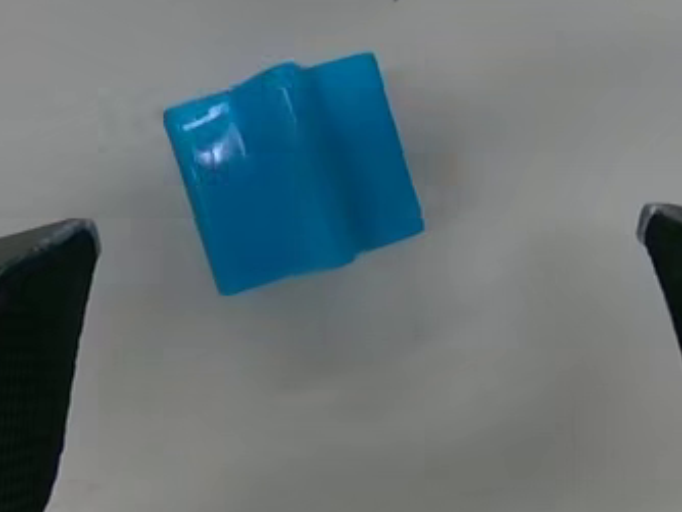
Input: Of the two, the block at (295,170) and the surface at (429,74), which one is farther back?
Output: The surface at (429,74) is further away.
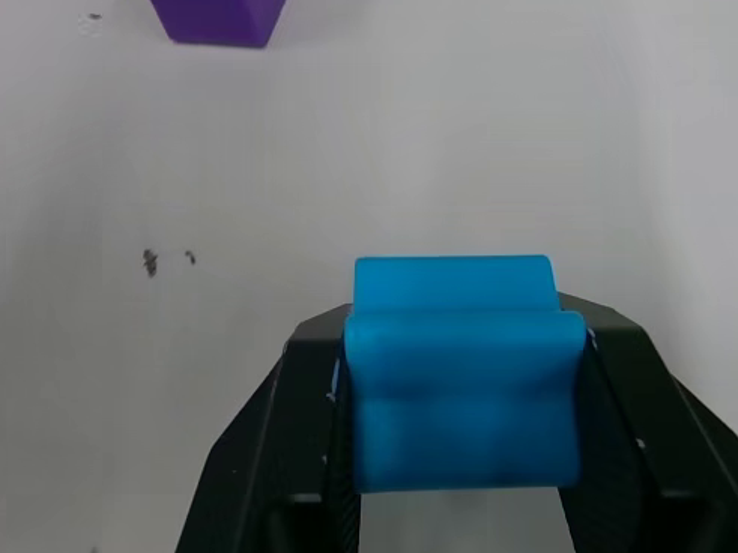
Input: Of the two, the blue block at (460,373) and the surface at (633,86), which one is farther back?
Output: The surface at (633,86) is further away.
